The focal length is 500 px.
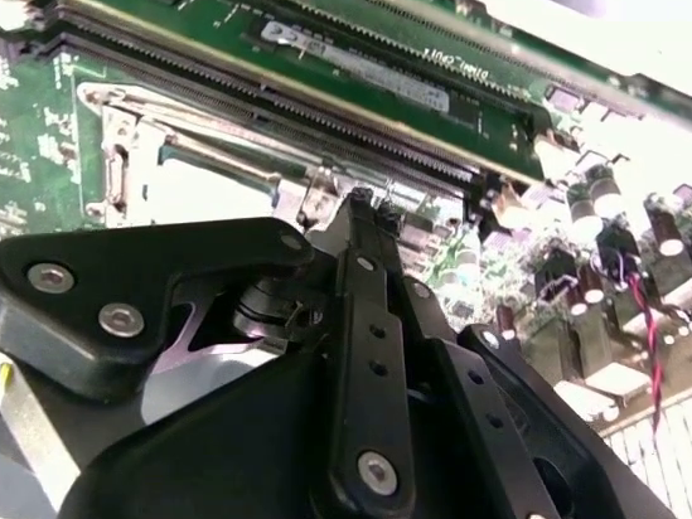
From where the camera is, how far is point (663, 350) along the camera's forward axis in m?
0.175

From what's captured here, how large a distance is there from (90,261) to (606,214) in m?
0.140

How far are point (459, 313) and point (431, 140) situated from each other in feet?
0.355

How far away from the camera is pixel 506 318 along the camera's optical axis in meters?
0.197

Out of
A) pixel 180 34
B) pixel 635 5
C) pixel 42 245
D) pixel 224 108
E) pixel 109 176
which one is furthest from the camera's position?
pixel 109 176

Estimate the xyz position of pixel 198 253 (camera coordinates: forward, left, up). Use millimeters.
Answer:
(93, 28, 1)

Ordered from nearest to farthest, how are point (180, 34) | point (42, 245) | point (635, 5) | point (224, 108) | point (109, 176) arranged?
point (635, 5) → point (42, 245) → point (180, 34) → point (224, 108) → point (109, 176)

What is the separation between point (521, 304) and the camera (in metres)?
0.197

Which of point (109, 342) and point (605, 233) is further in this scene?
point (605, 233)

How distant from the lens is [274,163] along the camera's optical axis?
0.163 metres

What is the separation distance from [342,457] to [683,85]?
0.198 feet

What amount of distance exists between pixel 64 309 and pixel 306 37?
0.086 m

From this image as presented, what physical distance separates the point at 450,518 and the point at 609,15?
66mm

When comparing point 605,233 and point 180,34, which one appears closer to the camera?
point 180,34

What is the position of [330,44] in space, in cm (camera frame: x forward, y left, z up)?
(12.3, 0.4, 5.3)

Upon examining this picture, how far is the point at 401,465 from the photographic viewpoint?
0.215 feet

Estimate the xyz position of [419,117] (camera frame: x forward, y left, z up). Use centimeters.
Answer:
(11.6, -1.7, 3.3)

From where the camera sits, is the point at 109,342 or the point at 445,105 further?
the point at 445,105

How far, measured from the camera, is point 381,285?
117mm

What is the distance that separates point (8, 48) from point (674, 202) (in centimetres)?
19.5

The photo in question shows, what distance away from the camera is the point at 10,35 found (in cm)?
12.9

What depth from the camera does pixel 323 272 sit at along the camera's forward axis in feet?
0.399

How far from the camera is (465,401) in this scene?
8.5 cm
